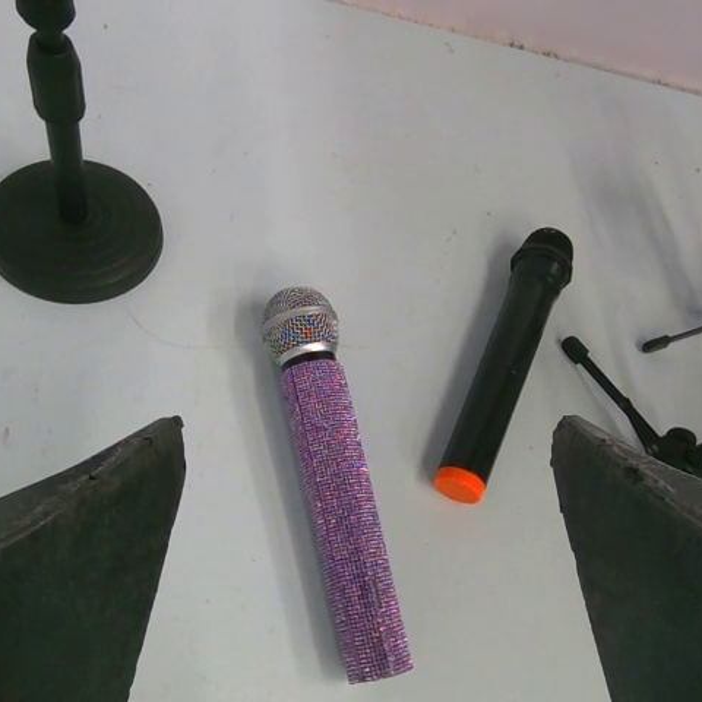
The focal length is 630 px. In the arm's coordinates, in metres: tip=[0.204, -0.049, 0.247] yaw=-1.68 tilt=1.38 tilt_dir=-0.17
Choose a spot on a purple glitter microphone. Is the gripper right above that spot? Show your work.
Purple glitter microphone: at (342, 497)
Going straight down, the gripper lands at: (240, 585)
Offset right in the picture ≈ 0.050 m
Offset up in the picture ≈ 0.044 m
Picture right, in the arm's axes = (cos(yaw), sin(yaw)) = (cos(-1.68), sin(-1.68)) = (-0.109, -0.994)
Picture up, in the arm's axes = (-sin(yaw), cos(yaw)) = (0.994, -0.109)
Move = offset right × picture right + offset up × picture up = 0.050 × (-0.109, -0.994) + 0.044 × (0.994, -0.109) = (0.038, -0.054) m
Goal = tip + move = (0.204, -0.049) + (0.038, -0.054) = (0.242, -0.103) m
Length of the move = √(0.038² + (-0.054)²) = 0.066 m
Lined up (within 0.02 m)? 0.066 ≥ 0.02, so no
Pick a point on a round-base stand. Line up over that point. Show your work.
Round-base stand: at (69, 227)
Going straight down, the gripper lands at: (240, 585)
Offset right in the picture ≈ -0.133 m
Offset up in the picture ≈ 0.210 m
Picture right, in the arm's axes = (cos(yaw), sin(yaw)) = (cos(-1.68), sin(-1.68)) = (-0.109, -0.994)
Picture up, in the arm's axes = (-sin(yaw), cos(yaw)) = (0.994, -0.109)
Move = offset right × picture right + offset up × picture up = -0.133 × (-0.109, -0.994) + 0.210 × (0.994, -0.109) = (0.223, 0.109) m
Goal = tip + move = (0.204, -0.049) + (0.223, 0.109) = (0.427, 0.060) m
Length of the move = √(0.223² + 0.109²) = 0.248 m
Lined up before moving (within 0.02 m)? 0.248 ≥ 0.02, so no
